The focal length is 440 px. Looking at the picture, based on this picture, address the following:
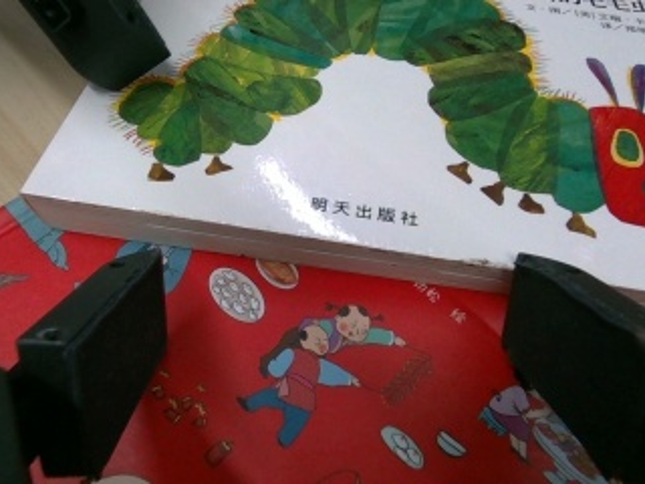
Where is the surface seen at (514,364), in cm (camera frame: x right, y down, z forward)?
(4.2, 2.7, 9.9)

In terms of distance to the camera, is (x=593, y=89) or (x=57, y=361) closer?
(x=57, y=361)

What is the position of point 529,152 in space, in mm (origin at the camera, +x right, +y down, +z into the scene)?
(54, -24, 119)

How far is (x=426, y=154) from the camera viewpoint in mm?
115

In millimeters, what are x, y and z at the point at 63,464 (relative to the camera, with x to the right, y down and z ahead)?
(-36, 31, 58)

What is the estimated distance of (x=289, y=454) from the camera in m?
0.09

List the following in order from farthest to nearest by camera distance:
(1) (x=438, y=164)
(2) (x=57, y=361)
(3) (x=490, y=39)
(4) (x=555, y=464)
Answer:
(3) (x=490, y=39)
(1) (x=438, y=164)
(4) (x=555, y=464)
(2) (x=57, y=361)

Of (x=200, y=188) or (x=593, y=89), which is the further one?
(x=593, y=89)

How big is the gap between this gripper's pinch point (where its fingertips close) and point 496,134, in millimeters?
59

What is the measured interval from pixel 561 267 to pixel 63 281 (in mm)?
110

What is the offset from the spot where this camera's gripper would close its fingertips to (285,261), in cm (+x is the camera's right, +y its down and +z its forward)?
(-1.0, -0.2, -0.3)

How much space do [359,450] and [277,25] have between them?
0.406 ft

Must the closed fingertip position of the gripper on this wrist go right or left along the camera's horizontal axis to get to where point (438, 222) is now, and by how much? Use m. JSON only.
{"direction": "right", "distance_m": 0.026}

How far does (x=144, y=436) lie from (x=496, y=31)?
0.15m

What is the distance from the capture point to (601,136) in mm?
123

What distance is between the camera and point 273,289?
0.352 feet

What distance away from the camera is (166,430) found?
0.09m

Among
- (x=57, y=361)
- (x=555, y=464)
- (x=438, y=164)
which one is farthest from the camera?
(x=438, y=164)

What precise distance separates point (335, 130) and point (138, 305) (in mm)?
69

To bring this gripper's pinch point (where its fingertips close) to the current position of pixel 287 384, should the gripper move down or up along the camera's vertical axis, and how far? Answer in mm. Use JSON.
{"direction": "down", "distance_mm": 25}

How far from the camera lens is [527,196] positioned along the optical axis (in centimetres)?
11.1

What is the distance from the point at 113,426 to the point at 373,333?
0.06 metres

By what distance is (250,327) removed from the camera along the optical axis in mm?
102

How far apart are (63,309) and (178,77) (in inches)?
3.29

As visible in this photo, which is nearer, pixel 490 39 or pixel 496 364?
pixel 496 364

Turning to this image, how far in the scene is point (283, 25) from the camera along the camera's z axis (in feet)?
0.46

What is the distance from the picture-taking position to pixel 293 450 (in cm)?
8.9
